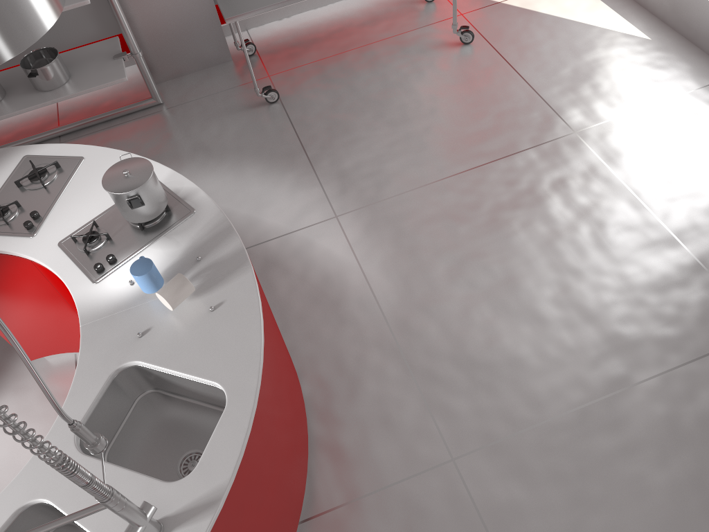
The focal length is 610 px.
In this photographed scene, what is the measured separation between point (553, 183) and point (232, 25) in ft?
8.17

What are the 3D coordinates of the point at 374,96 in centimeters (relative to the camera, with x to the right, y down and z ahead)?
(13, -112, 407)

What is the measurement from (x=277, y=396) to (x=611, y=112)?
2778 millimetres

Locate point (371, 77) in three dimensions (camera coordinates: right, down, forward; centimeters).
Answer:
(12, -128, 420)

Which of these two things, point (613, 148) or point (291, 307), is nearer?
point (291, 307)

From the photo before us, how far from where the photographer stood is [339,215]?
3443 mm

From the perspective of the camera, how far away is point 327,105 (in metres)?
4.07

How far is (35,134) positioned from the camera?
418 centimetres

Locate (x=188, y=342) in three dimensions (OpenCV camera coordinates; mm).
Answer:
(-534, 246, 1975)

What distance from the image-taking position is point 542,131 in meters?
3.65

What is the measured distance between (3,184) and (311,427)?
5.45ft

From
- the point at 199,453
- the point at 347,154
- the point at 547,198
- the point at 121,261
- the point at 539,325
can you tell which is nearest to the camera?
the point at 199,453

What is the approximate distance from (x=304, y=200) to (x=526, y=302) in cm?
138

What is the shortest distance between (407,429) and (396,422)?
0.06 meters

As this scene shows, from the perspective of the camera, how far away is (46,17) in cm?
175

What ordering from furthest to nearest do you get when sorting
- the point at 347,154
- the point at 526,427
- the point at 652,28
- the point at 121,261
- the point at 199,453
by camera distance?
the point at 652,28 > the point at 347,154 > the point at 526,427 > the point at 121,261 > the point at 199,453

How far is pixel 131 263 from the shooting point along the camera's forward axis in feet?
7.28

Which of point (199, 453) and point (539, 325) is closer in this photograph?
point (199, 453)

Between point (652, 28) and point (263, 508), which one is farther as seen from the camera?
point (652, 28)

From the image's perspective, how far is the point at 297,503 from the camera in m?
2.31

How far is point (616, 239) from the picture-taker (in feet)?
10.2

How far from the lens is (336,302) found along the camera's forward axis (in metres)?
3.08

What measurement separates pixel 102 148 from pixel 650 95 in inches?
123
